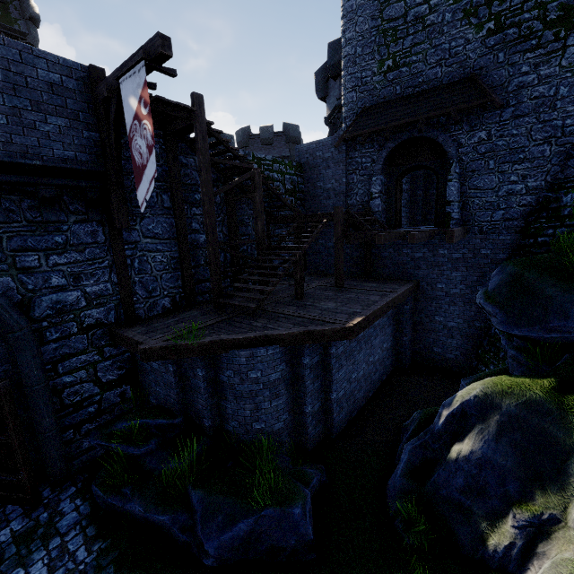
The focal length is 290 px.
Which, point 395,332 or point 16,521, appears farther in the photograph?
point 395,332

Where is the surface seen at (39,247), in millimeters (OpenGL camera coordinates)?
(-6248, 983, -7230)

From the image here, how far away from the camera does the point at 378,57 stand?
12414 mm

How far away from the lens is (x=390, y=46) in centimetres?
1206

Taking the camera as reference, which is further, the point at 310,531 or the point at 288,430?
the point at 288,430

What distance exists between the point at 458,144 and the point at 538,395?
9.73 metres

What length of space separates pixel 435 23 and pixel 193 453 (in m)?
16.9

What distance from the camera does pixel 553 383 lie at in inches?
227

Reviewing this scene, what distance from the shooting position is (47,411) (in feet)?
24.5

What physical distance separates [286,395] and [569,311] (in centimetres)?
699

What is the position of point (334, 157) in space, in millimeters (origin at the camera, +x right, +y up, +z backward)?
(2405, 6495, -14383)

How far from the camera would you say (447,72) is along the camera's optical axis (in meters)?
11.1

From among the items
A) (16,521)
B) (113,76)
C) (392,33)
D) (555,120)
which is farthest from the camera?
(392,33)

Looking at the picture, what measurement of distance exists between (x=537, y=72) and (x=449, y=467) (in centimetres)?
1255

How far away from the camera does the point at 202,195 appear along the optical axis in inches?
347

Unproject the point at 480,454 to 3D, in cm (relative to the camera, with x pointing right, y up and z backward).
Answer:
(387, -335, -575)

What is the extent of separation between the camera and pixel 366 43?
1261 centimetres

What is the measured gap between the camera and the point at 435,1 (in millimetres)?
10875

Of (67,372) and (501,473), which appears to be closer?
(501,473)

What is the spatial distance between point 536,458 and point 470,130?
11043 mm

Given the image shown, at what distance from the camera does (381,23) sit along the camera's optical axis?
477 inches

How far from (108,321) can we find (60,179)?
4.01 metres

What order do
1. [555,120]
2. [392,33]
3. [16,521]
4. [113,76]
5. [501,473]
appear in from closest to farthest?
1. [501,473]
2. [113,76]
3. [16,521]
4. [555,120]
5. [392,33]
